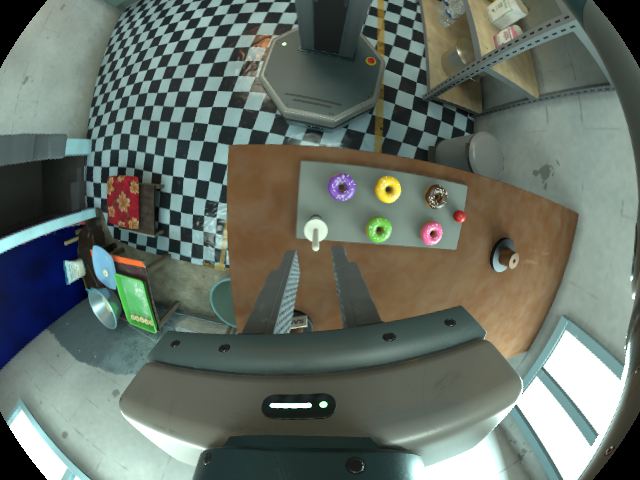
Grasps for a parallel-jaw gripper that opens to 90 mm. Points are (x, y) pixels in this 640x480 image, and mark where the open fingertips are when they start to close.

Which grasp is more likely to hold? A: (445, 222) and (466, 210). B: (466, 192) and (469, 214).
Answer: A

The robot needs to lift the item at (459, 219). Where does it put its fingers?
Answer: [[453, 225], [459, 204]]

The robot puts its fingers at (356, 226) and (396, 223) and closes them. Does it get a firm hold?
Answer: Yes

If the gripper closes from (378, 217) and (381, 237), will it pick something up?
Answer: No

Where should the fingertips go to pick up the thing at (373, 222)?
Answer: [[365, 241], [389, 213]]

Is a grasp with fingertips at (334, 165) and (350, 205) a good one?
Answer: Yes

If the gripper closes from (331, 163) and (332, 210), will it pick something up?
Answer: No

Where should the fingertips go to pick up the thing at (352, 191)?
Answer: [[326, 165], [356, 207]]

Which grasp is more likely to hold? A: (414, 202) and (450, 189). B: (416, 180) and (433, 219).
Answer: A

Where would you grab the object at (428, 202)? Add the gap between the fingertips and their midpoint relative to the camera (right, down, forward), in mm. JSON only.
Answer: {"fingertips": [[430, 213], [435, 178]], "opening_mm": 67, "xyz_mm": [215, -83, 371]}

